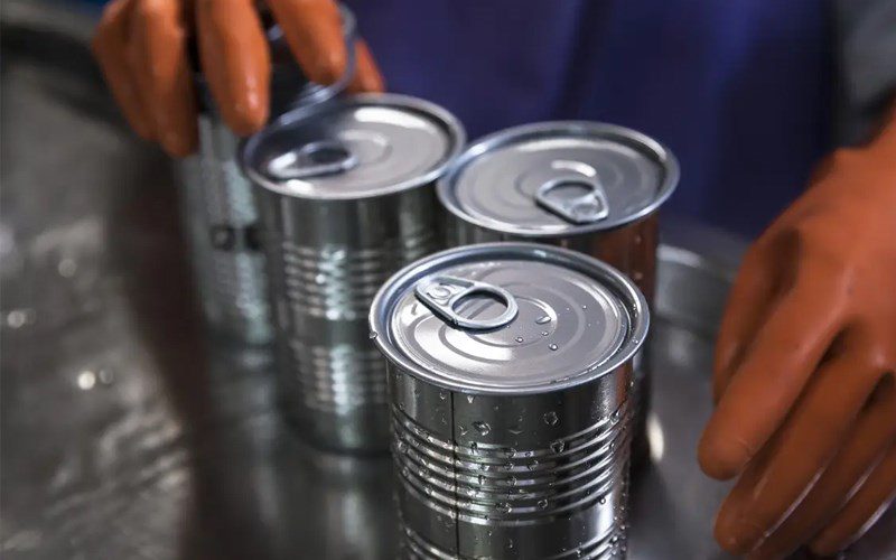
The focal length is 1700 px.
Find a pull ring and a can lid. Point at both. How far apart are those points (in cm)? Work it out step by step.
Pull ring: pixel (453, 296), depth ~ 47.2 cm
Can lid: pixel (509, 319), depth ~ 46.3 cm
Gap in the image plane ~ 1.7 cm
Depth gap = 47.2 - 46.3 = 0.9 cm
Straight-line distance = sqrt(gap in the image plane**2 + depth gap**2) = sqrt(1.7**2 + 0.9**2) = 1.9 cm
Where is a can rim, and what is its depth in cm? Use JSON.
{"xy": [523, 253], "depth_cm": 49.3}
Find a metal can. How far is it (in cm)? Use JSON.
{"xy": [345, 245], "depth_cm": 52.8}
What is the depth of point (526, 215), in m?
0.52
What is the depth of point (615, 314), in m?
0.47
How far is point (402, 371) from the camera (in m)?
0.44
